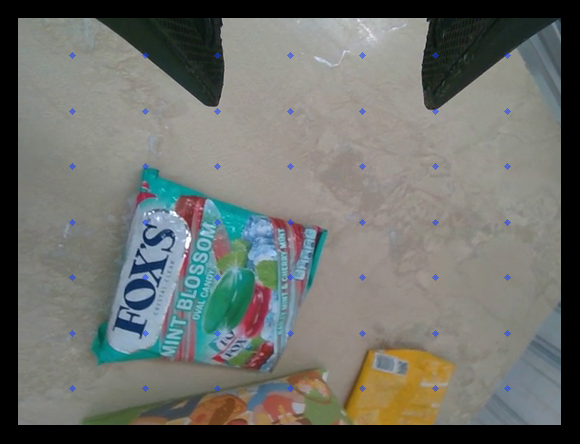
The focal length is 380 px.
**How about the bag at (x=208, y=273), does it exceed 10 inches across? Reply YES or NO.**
NO

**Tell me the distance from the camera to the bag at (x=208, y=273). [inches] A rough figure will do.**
The camera is 10 inches from the bag at (x=208, y=273).

